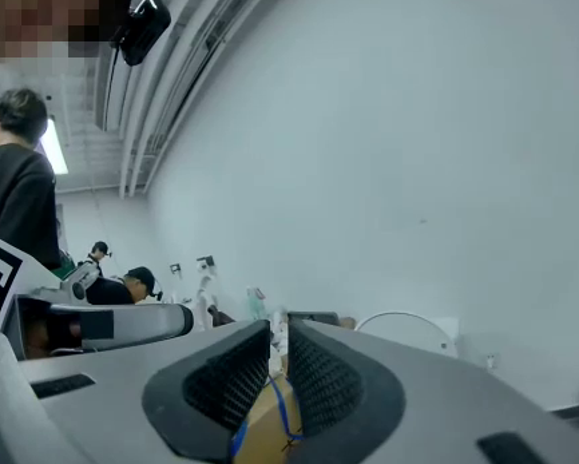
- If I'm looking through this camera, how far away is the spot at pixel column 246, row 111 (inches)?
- Estimated at 46.7 inches.
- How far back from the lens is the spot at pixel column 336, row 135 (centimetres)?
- I'd estimate 83.9 centimetres.
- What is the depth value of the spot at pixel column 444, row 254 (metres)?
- Somewhere near 0.647 metres.
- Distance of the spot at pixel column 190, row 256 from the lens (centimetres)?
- About 227.1 centimetres.
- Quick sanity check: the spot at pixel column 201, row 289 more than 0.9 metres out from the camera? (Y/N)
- Y.
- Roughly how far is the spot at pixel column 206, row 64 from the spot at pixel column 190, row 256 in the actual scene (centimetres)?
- I get 200.6 centimetres.
